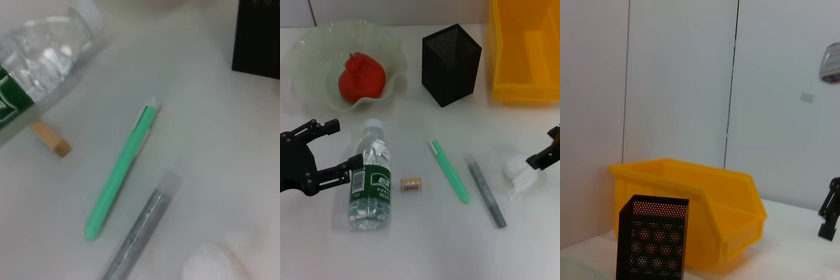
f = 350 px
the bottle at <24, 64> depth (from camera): 30 centimetres
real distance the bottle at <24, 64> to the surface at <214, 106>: 16 centimetres
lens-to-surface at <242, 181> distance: 27 centimetres
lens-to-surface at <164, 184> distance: 28 centimetres
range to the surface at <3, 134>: 33 centimetres
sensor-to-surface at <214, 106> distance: 30 centimetres
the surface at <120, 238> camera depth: 27 centimetres
